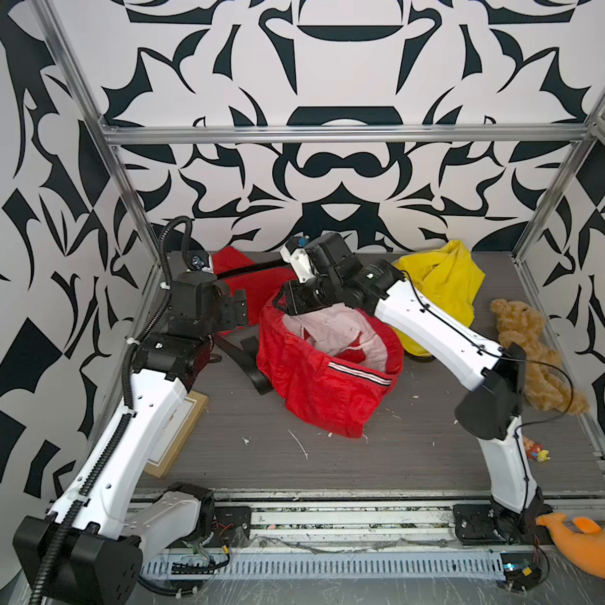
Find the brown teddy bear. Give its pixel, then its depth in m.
(518, 323), 0.973 m
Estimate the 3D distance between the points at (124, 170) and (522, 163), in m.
1.067
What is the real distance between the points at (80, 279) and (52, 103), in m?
0.374
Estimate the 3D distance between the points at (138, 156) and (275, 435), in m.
0.789
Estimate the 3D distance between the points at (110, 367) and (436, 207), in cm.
102.3
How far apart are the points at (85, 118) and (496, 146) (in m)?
1.009
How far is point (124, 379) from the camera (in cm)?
47.4
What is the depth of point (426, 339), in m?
0.552
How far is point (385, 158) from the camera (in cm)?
102.0
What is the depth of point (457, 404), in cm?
55.5
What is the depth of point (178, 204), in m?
1.118
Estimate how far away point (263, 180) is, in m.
1.070
